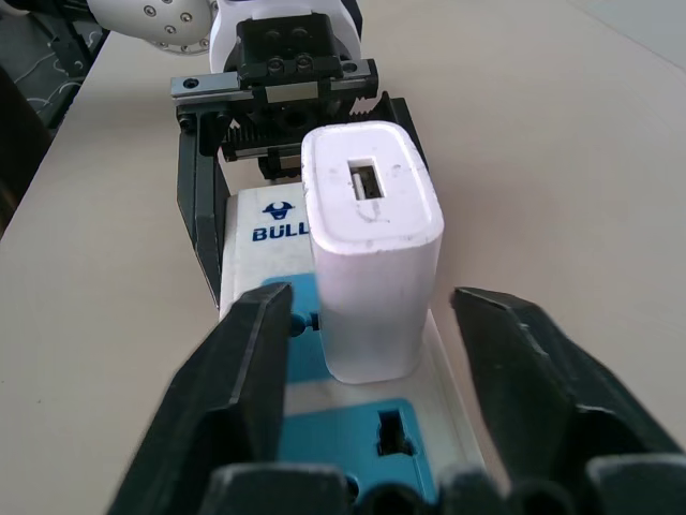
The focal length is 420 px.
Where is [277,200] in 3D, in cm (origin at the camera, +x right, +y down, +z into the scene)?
(-2.0, -1.9, 14.1)

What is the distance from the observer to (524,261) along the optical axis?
16.9 cm

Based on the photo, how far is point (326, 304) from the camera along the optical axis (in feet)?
0.302

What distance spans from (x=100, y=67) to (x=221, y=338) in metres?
0.332

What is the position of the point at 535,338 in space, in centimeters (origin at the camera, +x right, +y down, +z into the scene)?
(3.4, 1.4, 7.3)

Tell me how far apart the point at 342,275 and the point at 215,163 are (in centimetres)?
8.6

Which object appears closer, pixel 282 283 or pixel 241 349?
pixel 241 349

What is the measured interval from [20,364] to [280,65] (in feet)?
0.448

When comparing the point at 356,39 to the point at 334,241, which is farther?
the point at 356,39

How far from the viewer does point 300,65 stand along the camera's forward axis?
0.147 meters

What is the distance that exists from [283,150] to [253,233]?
0.170 feet

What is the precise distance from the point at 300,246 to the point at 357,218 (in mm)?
45

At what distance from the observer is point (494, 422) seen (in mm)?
84

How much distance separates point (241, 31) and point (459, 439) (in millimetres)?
150

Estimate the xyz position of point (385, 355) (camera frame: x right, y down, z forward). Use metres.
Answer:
(0.011, 0.023, 0.098)

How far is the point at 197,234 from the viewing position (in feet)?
0.434

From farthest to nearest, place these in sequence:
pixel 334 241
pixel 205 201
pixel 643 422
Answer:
pixel 205 201, pixel 334 241, pixel 643 422

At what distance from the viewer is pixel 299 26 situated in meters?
0.158

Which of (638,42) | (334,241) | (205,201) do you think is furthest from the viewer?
(638,42)

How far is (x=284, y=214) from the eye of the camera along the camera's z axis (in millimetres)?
137

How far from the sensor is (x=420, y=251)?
0.083m

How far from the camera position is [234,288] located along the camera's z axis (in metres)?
0.122
